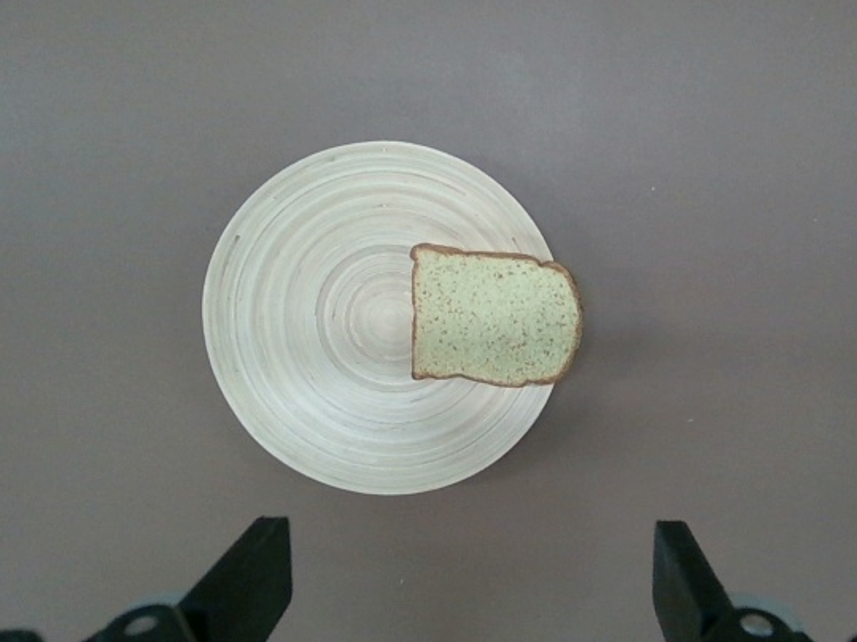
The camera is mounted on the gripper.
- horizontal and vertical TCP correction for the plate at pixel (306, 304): left 0.17 m, up 0.03 m
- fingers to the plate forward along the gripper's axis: 0.37 m
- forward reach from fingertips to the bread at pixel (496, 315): 0.34 m
